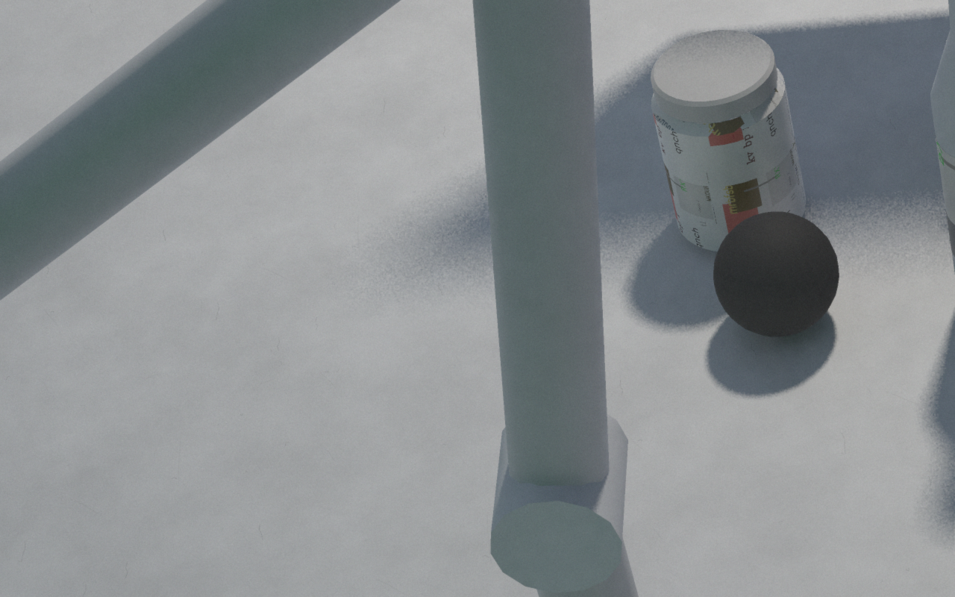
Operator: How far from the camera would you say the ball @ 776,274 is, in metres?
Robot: 1.38 m
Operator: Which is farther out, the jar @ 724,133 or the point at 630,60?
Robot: The point at 630,60
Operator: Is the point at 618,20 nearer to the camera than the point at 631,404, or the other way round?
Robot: The point at 631,404
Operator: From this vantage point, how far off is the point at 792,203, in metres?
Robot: 1.47 m
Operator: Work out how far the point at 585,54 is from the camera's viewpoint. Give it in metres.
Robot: 0.98 m
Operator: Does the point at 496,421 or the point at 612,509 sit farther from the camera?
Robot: The point at 496,421
